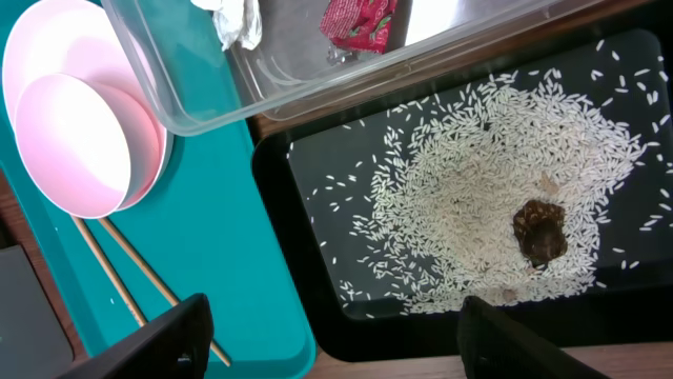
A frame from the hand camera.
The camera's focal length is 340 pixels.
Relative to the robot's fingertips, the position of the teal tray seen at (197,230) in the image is higher.
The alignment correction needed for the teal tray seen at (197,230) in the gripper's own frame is 13.2 centimeters to the left and 10.1 centimeters down.
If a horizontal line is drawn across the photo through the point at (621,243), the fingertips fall below it.
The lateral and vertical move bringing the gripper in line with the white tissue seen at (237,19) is 6.7 centimeters to the left and 8.0 centimeters up.
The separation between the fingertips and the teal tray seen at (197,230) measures 26.6 centimeters.
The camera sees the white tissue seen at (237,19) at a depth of 23.1 centimeters.
